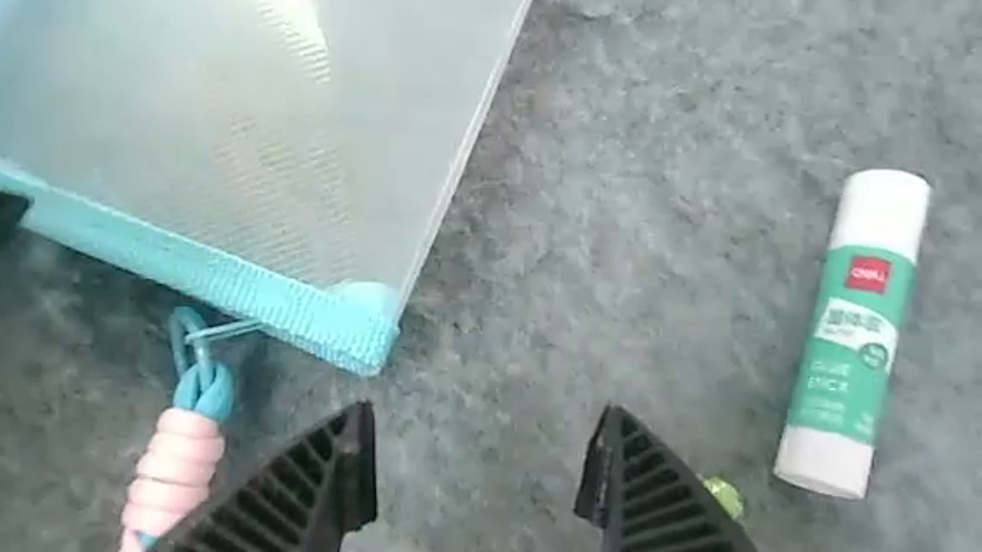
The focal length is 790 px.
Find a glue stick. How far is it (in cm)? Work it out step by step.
Position in the image: (826, 455)
Edges: (817, 490), (889, 171)
Apparent size = √((889 − 817)² + (490 − 171)²) = 327 px
True size ≈ 8.2 cm
Distance from the camera = focal length × true size ÷ apparent size = 790 × 8.2 ÷ 327 = 19.8 cm
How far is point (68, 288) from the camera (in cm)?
18.5
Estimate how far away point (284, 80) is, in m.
0.204
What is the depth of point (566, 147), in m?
0.208
